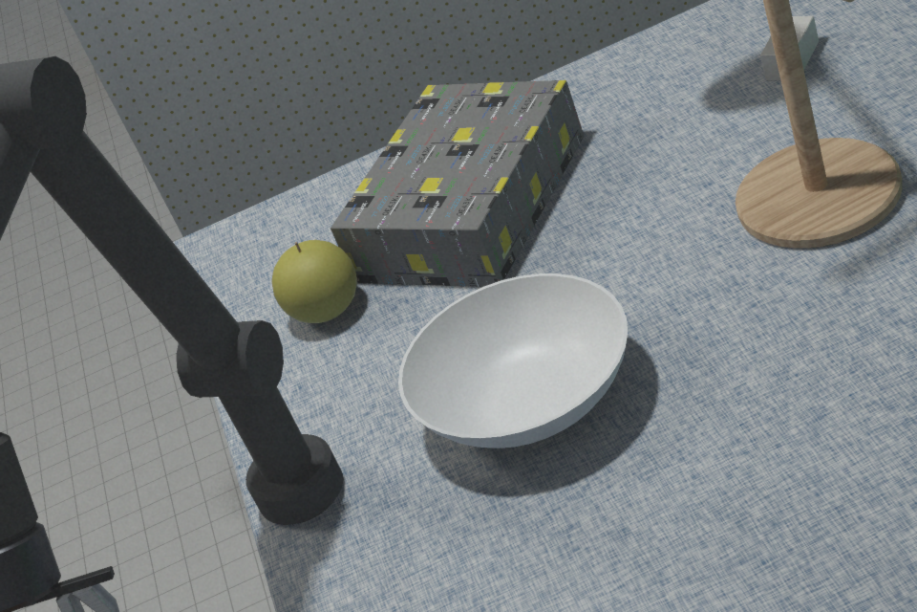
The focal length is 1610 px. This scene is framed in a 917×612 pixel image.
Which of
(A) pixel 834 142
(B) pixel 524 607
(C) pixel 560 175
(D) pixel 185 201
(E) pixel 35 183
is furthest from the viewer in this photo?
(E) pixel 35 183

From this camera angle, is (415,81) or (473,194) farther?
(415,81)

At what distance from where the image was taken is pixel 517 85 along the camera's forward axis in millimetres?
1520

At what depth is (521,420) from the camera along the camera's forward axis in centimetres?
125.6

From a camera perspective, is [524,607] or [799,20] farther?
[799,20]

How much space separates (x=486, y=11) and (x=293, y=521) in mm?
837

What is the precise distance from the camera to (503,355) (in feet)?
4.319

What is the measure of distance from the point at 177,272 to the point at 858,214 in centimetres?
55.8

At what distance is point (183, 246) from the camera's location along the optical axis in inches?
63.62

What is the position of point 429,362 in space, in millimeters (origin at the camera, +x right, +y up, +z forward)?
(-24, -46, 1298)

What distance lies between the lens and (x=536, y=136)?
1.451m

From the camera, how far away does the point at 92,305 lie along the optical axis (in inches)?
132.58

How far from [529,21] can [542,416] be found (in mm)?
783

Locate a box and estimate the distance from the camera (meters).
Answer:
(460, 184), 1.422 meters

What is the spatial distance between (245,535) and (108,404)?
21.64 inches

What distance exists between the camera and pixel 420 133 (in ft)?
4.950

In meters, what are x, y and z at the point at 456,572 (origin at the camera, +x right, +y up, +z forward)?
(-0.002, -0.192, 1.160)

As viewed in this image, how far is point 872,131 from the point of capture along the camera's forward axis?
1.404m
